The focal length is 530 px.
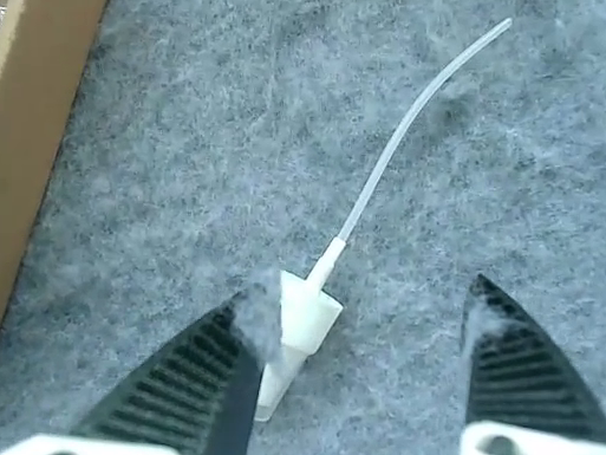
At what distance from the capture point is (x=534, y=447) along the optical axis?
7.5 cm

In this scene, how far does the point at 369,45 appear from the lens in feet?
0.592

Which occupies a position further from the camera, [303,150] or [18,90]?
[303,150]

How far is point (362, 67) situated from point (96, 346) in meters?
0.129

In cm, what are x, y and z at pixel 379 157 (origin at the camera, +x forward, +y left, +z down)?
(17.6, -2.5, -2.3)

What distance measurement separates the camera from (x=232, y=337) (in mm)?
111

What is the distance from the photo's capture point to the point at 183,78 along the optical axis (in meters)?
0.185

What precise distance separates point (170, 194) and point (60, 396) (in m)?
0.076

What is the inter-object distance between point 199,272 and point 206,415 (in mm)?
91

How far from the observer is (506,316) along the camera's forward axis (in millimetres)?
108

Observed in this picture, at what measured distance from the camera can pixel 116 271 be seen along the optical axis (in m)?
0.180

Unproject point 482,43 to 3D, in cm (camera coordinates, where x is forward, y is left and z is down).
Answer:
(17.7, -5.9, -6.1)

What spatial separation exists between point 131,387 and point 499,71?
0.484 feet

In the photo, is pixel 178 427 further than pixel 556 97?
No

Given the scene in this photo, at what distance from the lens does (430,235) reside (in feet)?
0.564

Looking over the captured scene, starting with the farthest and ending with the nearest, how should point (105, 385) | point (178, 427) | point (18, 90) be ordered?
point (105, 385), point (18, 90), point (178, 427)

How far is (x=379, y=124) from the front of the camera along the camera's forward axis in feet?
0.581

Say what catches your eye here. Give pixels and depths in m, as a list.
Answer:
- box (25, 122): 0.162 m
